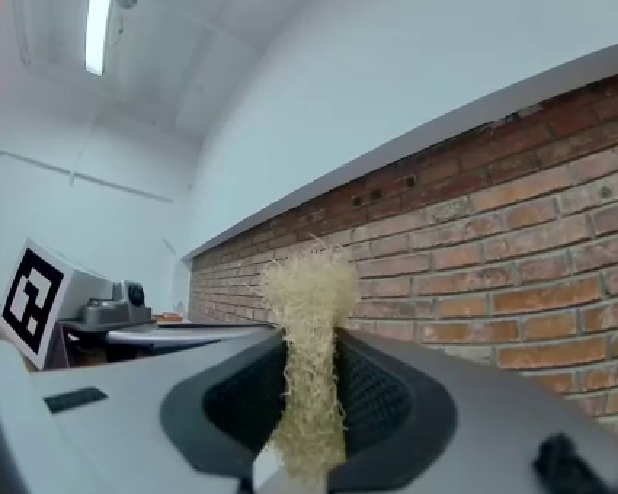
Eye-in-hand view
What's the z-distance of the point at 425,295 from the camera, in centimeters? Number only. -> 52.2
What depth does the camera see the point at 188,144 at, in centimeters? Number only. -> 273.6
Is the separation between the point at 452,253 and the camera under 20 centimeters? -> no
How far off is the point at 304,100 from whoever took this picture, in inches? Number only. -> 34.2
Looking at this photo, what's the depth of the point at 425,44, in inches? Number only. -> 17.0
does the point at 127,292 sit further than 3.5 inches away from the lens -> yes
